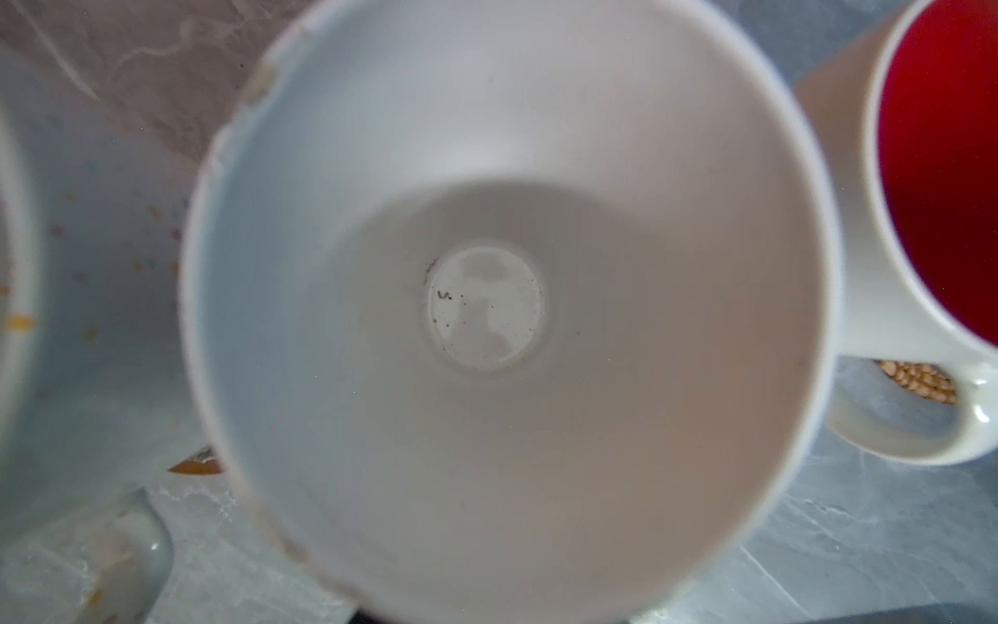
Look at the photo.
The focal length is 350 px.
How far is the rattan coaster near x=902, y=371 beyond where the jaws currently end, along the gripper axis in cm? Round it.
7
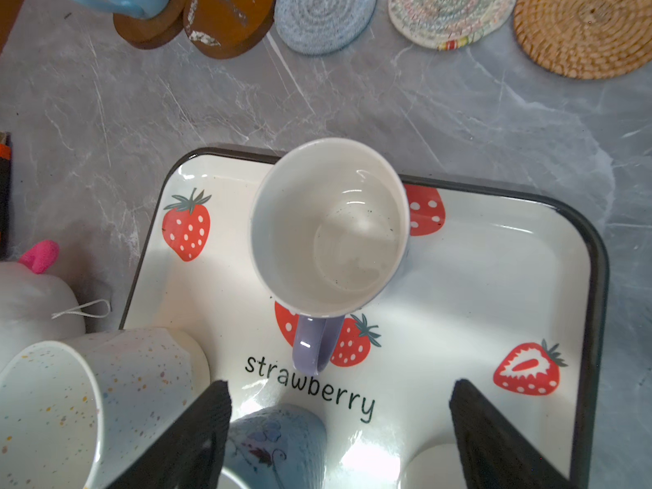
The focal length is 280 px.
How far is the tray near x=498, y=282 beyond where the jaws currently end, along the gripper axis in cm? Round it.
10
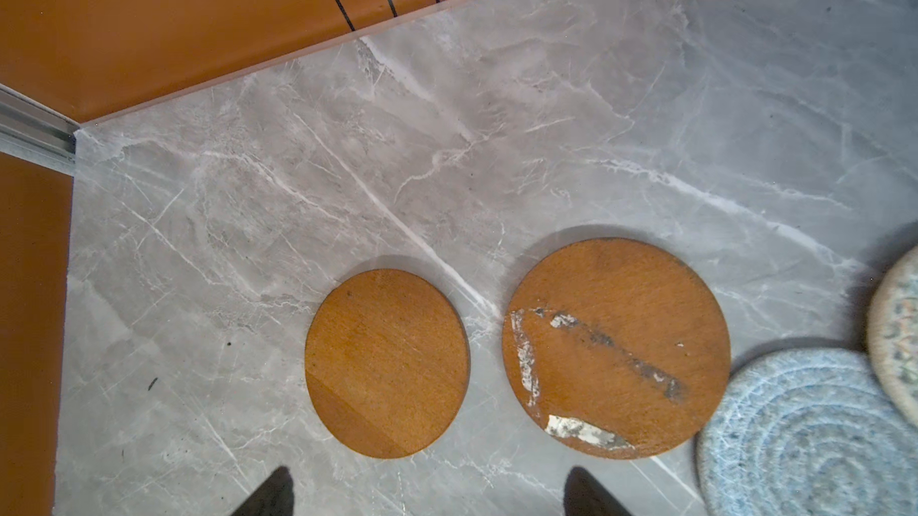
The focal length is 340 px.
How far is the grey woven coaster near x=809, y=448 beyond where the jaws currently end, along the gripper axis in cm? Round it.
5
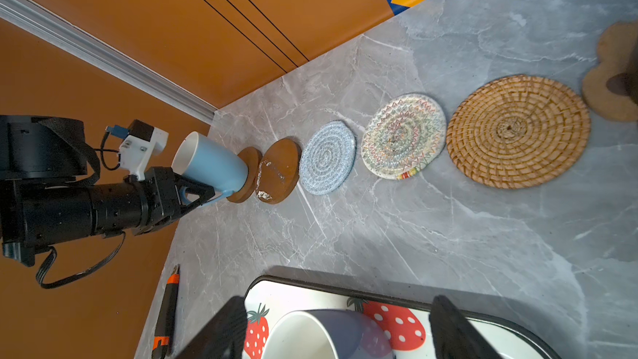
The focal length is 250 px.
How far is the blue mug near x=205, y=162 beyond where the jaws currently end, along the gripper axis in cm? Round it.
30
